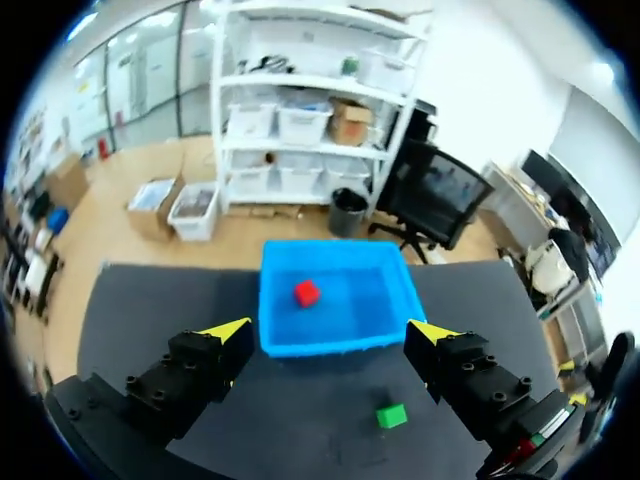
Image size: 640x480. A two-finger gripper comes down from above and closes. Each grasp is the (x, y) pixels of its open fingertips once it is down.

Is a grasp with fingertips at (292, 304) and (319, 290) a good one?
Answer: Yes

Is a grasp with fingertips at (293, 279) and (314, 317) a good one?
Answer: Yes

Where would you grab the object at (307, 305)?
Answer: [[287, 292], [323, 302]]

